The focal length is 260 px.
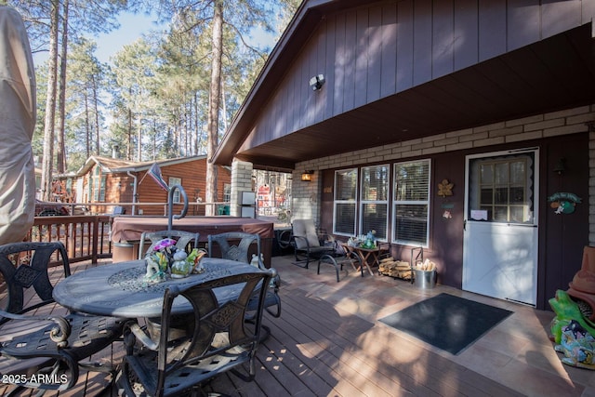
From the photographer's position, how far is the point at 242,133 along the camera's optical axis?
211 inches

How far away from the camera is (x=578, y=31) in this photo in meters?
1.69

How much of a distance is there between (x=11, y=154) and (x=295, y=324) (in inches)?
107

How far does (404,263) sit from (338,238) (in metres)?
1.75

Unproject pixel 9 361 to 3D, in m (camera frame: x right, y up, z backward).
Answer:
(-2.13, -1.20, -1.96)

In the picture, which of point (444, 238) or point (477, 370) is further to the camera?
point (444, 238)

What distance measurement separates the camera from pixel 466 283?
12.6 ft

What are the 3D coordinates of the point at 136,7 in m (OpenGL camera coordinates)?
(-4.36, 5.16, -7.14)

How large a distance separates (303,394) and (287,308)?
1.37 metres

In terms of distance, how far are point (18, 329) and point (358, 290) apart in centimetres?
363

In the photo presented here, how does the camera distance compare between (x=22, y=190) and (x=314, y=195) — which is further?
(x=314, y=195)

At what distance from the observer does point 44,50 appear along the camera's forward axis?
893 centimetres

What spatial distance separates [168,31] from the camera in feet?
25.0

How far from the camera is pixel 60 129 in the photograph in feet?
34.7

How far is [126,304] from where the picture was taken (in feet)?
4.42

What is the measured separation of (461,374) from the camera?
1941 millimetres

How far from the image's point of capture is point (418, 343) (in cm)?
235

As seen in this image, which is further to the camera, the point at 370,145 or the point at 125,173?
the point at 125,173

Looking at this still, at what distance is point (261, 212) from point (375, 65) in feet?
58.8

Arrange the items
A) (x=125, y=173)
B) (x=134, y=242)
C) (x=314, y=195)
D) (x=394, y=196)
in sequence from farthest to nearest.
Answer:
(x=125, y=173), (x=314, y=195), (x=394, y=196), (x=134, y=242)

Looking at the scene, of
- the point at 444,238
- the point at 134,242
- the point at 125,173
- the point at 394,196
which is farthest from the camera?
the point at 125,173

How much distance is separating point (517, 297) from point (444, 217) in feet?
4.37

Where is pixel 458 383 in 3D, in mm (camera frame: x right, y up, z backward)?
(1124, -1289, -1840)
